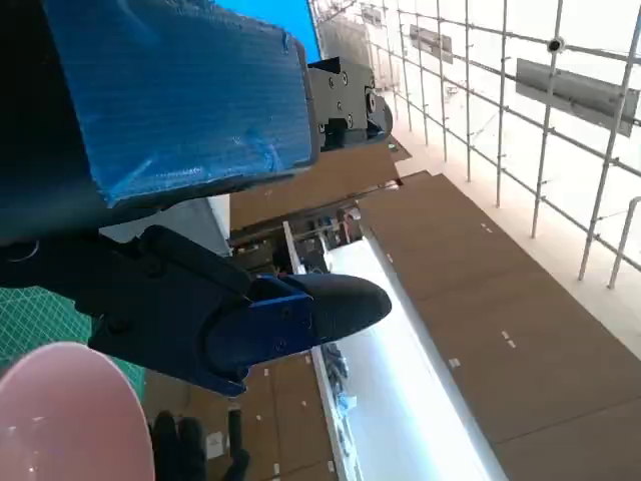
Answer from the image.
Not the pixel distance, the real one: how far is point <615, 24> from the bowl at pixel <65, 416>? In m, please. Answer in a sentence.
The actual distance between point <615, 24> and the bowl at pixel <65, 416> is close to 3.22 m.
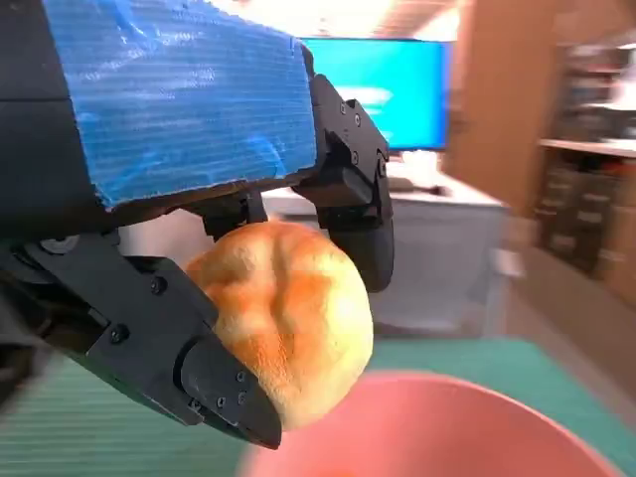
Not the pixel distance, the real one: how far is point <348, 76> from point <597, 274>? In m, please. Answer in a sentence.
The actual distance between point <348, 76> and point <597, 274> is close to 2.13 m.
